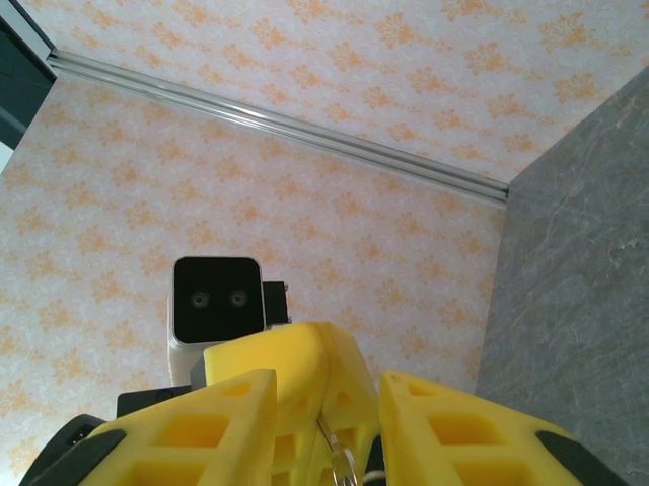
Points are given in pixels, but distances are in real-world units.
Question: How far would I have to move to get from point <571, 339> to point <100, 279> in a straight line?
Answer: Roughly 28.8 inches.

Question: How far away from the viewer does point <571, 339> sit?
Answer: About 16.8 inches from the camera.

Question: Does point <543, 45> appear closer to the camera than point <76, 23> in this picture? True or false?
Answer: true

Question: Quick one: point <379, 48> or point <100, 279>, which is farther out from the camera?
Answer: That would be point <100, 279>.

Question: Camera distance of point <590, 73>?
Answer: About 19.2 inches.

